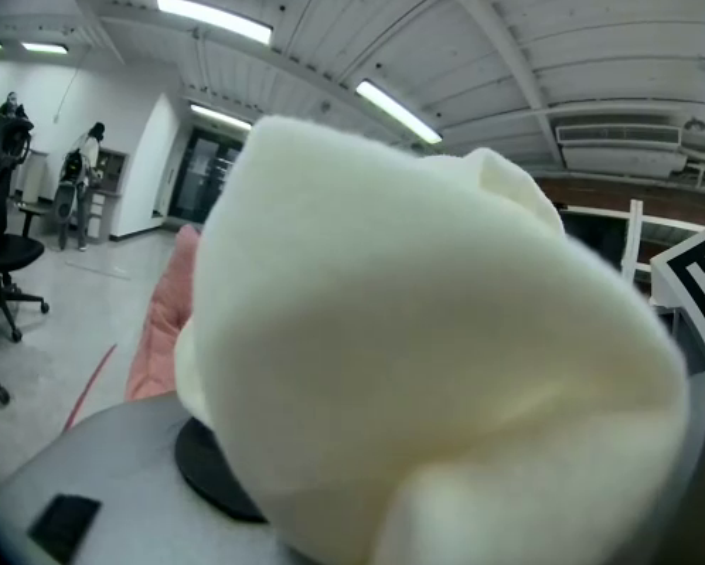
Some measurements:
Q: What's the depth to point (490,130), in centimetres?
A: Around 200.5 centimetres.
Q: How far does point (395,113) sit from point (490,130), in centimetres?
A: Around 132.2 centimetres.
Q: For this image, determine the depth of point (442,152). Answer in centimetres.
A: Around 304.9 centimetres.
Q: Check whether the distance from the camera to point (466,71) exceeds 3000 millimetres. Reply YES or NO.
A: NO.
